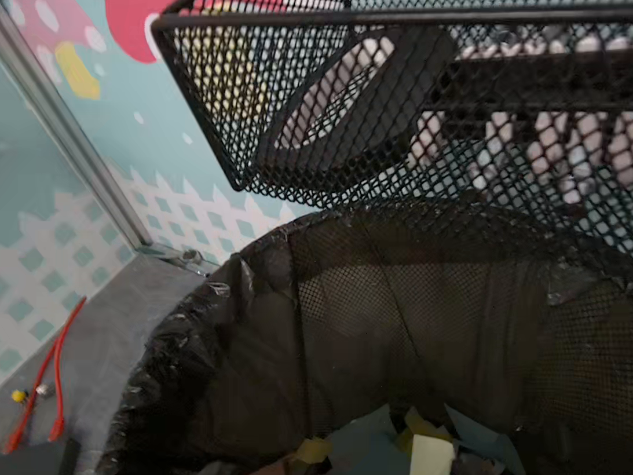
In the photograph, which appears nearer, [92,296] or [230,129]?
[230,129]

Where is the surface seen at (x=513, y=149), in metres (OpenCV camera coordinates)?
(0.075, -0.031, 0.145)

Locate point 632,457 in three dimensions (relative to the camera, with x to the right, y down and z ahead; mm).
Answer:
(159, 103, 177)

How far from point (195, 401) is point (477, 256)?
191 mm

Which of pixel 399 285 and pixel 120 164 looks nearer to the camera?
pixel 399 285

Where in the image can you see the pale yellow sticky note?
(431,464)

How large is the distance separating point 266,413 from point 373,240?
0.139 meters

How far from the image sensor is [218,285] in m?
0.234

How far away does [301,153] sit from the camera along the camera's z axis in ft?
0.602

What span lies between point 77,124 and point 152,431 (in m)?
0.588

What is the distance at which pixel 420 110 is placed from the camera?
0.169 metres

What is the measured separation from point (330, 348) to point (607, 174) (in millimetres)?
230

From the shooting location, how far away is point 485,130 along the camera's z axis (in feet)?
0.508

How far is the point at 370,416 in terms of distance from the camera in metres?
0.385

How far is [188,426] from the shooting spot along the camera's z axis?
215 mm

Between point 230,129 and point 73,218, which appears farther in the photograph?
point 73,218

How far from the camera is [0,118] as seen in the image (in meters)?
0.588

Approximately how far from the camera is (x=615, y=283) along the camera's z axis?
0.178 meters
